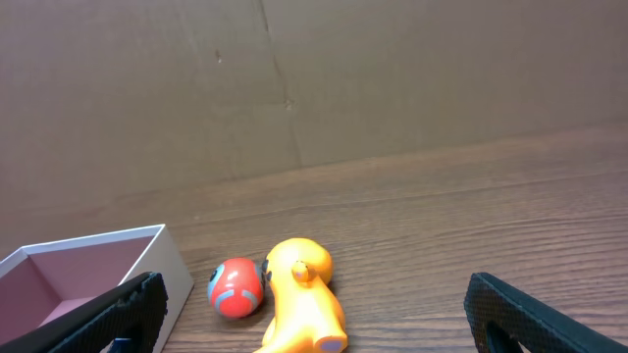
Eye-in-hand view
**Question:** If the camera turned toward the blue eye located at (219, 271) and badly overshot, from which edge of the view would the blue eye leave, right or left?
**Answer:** right

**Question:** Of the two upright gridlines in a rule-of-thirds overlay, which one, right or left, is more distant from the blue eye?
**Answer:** right

